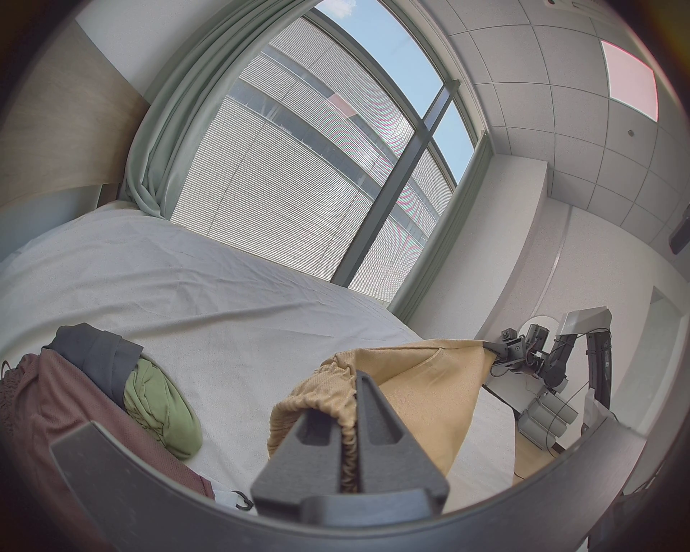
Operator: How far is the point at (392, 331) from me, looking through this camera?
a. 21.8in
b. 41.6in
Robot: b
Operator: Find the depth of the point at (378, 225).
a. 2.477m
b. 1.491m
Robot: b
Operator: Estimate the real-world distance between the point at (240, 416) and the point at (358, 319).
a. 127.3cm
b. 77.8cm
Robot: b
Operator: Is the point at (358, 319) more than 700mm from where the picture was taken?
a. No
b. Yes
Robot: b
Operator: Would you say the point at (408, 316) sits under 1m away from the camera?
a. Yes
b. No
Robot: b
